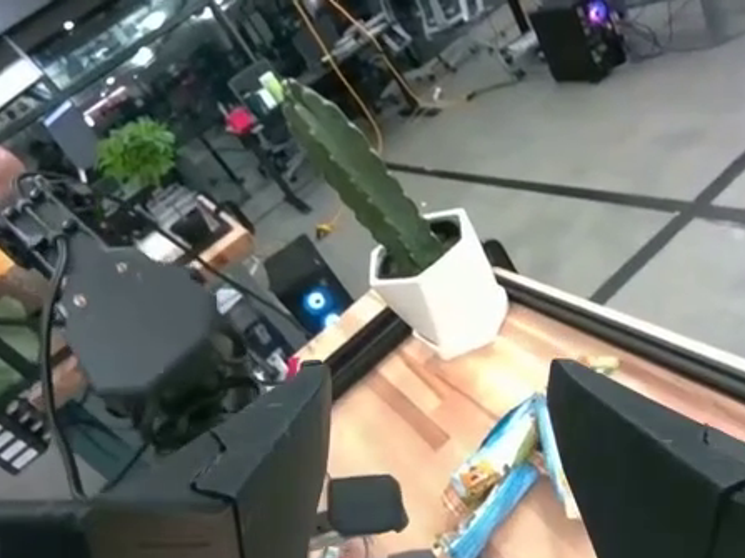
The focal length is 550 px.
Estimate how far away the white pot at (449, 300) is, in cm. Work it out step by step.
Physical span: about 12.8 cm
Opposite edges: (393, 310), (489, 263)
Apparent span = sqrt((489 - 393)^2 + (310 - 263)^2) = 107 px
Distance from the camera = focal length * physical span / apparent span = 550 * 12.8 / 107 = 65.8 cm
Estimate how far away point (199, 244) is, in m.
1.72
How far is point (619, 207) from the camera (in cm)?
222.4
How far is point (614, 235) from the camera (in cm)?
209.9
